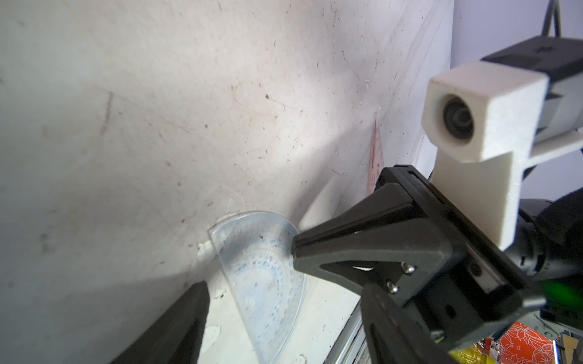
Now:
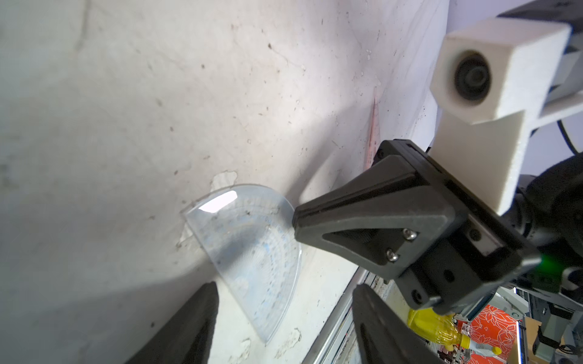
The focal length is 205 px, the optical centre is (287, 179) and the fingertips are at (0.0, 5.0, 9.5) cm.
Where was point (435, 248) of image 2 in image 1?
[436, 282]
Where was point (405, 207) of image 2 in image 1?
[400, 242]
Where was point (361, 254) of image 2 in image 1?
[360, 284]
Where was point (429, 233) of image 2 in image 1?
[427, 267]
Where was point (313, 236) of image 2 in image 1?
[311, 266]
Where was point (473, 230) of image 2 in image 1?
[474, 265]
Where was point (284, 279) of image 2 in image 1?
[288, 306]
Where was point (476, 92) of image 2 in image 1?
[464, 132]
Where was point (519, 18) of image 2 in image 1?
[500, 63]
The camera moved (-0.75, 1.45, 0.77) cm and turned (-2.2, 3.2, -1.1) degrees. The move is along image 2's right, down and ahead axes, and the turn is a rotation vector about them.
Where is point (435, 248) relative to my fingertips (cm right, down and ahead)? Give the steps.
In image 1: (436, 282)
Lens distortion: small, but non-square pixels can throw off triangulation
Estimated depth ≈ 12.9 cm
Right of the camera ≈ 9.4 cm
Down from the camera ≈ 4.1 cm
Offset = (right, down, depth) - fingertips = (9.4, 4.1, 12.9) - (0.0, 5.0, 9.5) = (9.4, -0.9, 3.4) cm
Would closing now pinch that exact spot? no
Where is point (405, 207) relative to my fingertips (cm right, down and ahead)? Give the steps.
In image 1: (400, 242)
Lens distortion: small, but non-square pixels can throw off triangulation
Estimated depth ≈ 11.3 cm
Right of the camera = (x - centre x) × depth / focal length = (405 - 287) × 11.3 / 205 = 6.5 cm
Down from the camera = (y - centre y) × depth / focal length = (207 - 179) × 11.3 / 205 = 1.5 cm
Offset = (right, down, depth) - fingertips = (6.5, 1.5, 11.3) - (0.0, 5.0, 9.5) = (6.5, -3.5, 1.8) cm
Would closing now pinch that exact spot? no
